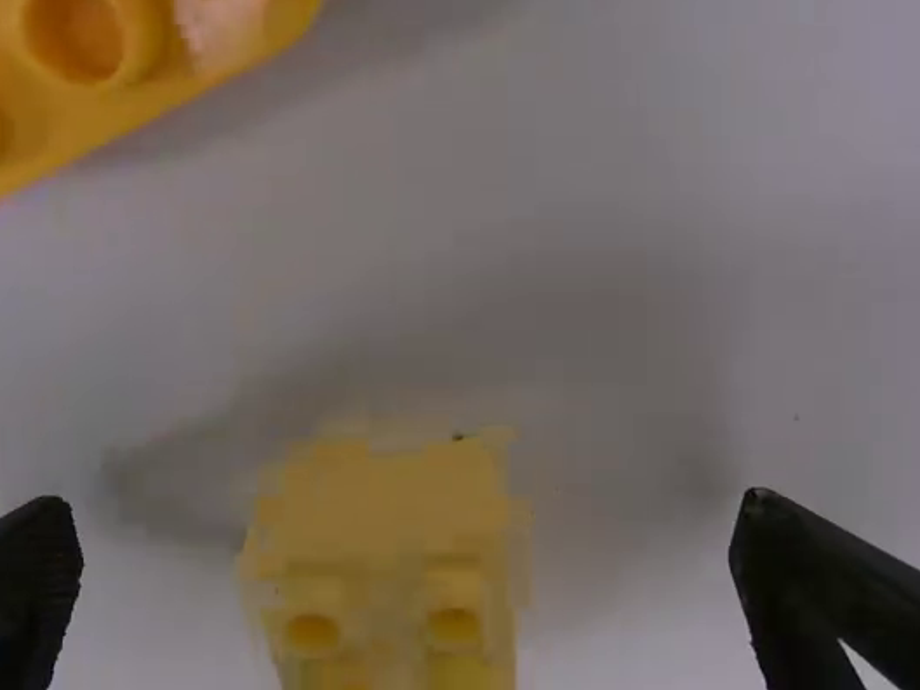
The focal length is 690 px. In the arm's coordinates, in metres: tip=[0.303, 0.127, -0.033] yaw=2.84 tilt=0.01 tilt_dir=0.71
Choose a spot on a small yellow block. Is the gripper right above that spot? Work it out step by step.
Small yellow block: at (388, 544)
Where the gripper would land: (403, 532)
Gap right in the image ≈ -0.002 m
Gap up in the image ≈ 0.012 m
Image right, in the arm's axes = (cos(yaw), sin(yaw)) = (cos(2.84), sin(2.84)) = (-0.955, 0.297)
Image up, in the arm's axes = (-sin(yaw), cos(yaw)) = (-0.297, -0.955)
Move = gap right * image right + gap up * image up = -0.002 * (-0.955, 0.297) + 0.012 * (-0.297, -0.955) = (-0.002, -0.012) m
Target = tip + move = (0.303, 0.127) + (-0.002, -0.012) = (0.301, 0.115) m
Distance to move = sqrt((-0.002)^2 + (-0.012)^2) = 0.012 m
Lined up (within 0.02 m)? 0.012 < 0.02, so yes
